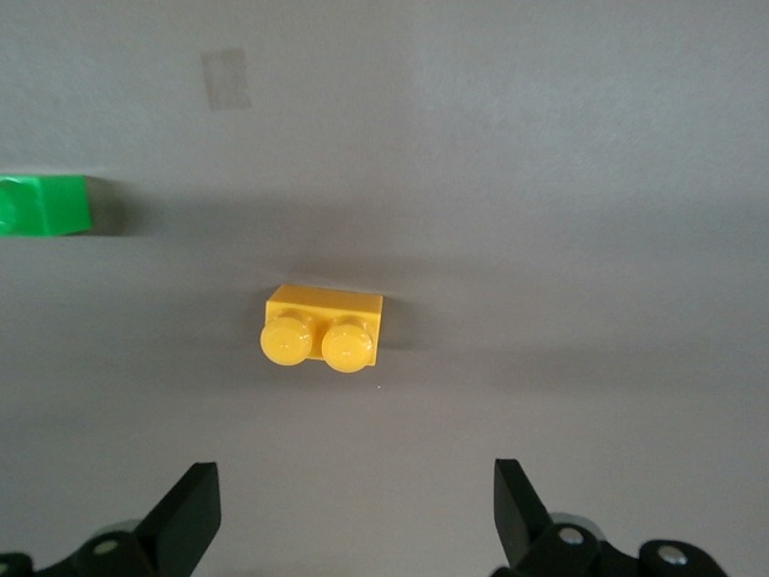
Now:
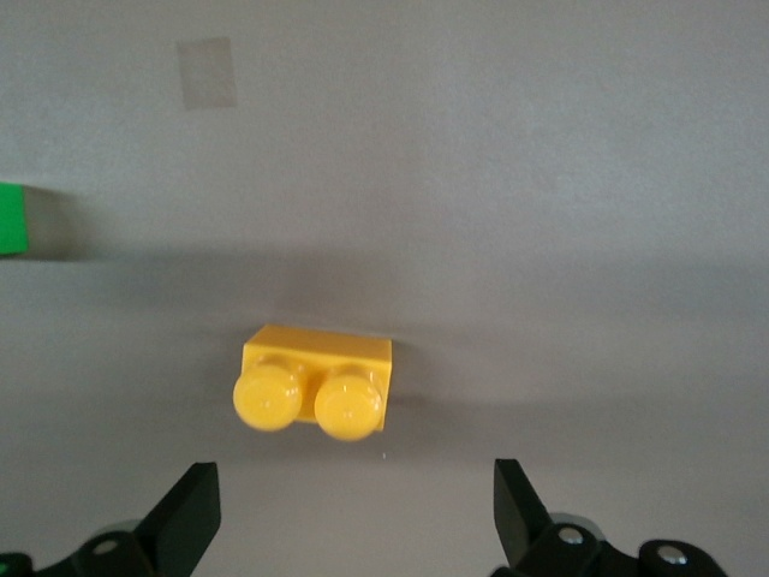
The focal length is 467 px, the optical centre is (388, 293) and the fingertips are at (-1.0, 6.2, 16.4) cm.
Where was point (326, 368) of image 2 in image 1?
[330, 319]
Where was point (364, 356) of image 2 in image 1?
[359, 309]
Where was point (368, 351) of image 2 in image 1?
[362, 305]
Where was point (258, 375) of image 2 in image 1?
[279, 325]
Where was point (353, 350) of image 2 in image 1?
[351, 305]
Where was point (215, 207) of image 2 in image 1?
[238, 189]
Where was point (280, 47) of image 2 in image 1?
[285, 56]
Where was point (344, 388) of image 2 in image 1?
[343, 334]
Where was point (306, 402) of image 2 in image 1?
[315, 344]
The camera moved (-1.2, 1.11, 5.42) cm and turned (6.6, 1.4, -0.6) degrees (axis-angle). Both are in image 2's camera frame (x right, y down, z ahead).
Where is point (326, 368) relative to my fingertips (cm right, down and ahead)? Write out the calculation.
Match in image 1: (330, 319)
Lens distortion: small
Without the rotation = (330, 319) rotated by (-6.6, -1.4, 0.6) degrees = (317, 373)
Disparity in x = 317 - 326 = -9 px, too small to triangulate
Depth: about 19.6 cm
Right of the camera = (x - centre x) * depth / focal length = (326 - 388) * 19.6 / 467 = -2.6 cm
Down from the camera = (y - centre y) * depth / focal length = (368 - 293) * 19.6 / 467 = 3.1 cm
Offset = (right, down, depth) - fingertips = (-2.6, 3.1, 19.6) - (-1.0, 6.2, 16.4) = (-1.6, -3.1, 3.2) cm
Would the fingertips close on that exact spot? no
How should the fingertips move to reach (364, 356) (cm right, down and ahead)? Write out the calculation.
Match in image 1: (359, 309)
Lens distortion: small
Without the rotation = (359, 309) rotated by (-6.6, -1.4, 0.6) degrees = (347, 363)
Disparity in x = 347 - 364 = -17 px
Pixels from centre = 347 - 388 = -41 px
Depth = (focal length * move right - pixels from centre * move ahead) / disparity = (467 * (-1.2) - (-41) * 5.42) / (-17) = (-560.4 - (-222.22)) / (-17) = -338.18 / (-17) = 19.9 cm
Right of the camera = (x - centre x) * depth / focal length = (364 - 388) * 19.9 / 467 = -1.0 cm
Down from the camera = (y - centre y) * depth / focal length = (356 - 293) * 19.9 / 467 = 2.7 cm
Offset = (right, down, depth) - fingertips = (-1.0, 2.7, 19.9) - (-1.0, 6.2, 16.4) = (0.0, -3.5, 3.5) cm
Would the fingertips close on that exact spot? no
